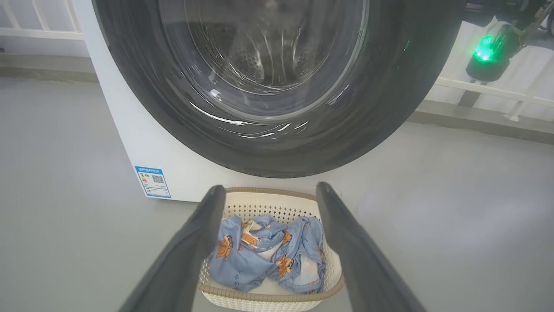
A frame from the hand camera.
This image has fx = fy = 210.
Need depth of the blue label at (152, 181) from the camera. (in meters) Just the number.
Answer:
0.541
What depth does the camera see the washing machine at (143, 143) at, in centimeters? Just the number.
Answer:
46.6
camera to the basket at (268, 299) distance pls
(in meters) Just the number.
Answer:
0.324
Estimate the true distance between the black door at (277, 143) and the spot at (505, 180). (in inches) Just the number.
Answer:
43.3
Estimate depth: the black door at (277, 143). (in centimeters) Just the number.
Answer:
41.4
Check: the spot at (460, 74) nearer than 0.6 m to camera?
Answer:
No.
